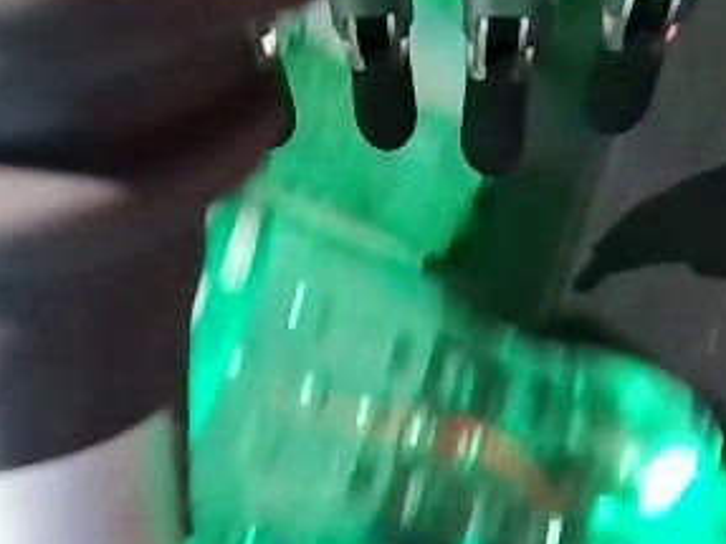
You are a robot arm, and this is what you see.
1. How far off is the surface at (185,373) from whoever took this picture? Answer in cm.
7.0 cm
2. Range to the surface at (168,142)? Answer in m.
0.055 m
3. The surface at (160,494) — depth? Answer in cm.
7.2 cm
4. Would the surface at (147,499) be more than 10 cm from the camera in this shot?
No
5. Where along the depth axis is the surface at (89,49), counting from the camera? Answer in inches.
1.9 in
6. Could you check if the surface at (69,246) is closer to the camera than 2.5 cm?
No
